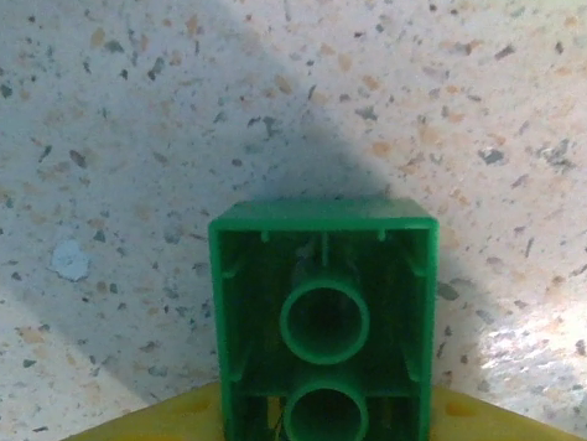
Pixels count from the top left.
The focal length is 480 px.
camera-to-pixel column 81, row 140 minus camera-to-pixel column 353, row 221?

23 mm

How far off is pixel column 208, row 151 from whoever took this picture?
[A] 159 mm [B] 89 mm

B

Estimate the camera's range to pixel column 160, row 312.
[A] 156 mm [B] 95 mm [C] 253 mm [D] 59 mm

B

